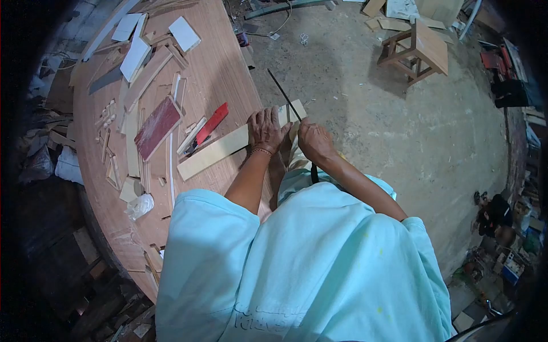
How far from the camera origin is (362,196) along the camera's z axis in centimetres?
29.5

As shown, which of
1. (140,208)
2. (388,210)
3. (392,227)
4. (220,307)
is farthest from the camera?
(140,208)

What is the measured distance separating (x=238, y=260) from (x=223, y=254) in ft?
0.06

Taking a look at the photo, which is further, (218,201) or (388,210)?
(388,210)

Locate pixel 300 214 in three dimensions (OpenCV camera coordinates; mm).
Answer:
(22, 50, 229)

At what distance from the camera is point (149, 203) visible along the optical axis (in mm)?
485

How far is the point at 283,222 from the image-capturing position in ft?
0.73

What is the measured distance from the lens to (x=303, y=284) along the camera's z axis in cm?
13.6

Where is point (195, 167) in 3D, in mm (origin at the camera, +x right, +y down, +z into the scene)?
(-259, -27, 471)

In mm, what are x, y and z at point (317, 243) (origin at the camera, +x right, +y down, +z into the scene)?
(37, 72, 178)

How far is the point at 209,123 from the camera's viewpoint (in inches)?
17.24

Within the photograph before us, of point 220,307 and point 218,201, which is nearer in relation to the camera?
point 220,307

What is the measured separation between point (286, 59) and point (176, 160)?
3.400ft

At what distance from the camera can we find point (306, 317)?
0.13m

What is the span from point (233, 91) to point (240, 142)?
0.15 meters

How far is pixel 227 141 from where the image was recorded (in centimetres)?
45.0

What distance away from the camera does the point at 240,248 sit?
19.0 centimetres

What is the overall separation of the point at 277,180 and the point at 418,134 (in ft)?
4.65

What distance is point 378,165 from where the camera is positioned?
123.3cm

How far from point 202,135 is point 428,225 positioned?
2.18 metres

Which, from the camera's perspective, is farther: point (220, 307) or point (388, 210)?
point (388, 210)

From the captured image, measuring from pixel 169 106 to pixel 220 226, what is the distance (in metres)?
0.43

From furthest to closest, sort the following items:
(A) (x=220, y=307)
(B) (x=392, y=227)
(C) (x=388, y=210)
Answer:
(C) (x=388, y=210) → (B) (x=392, y=227) → (A) (x=220, y=307)
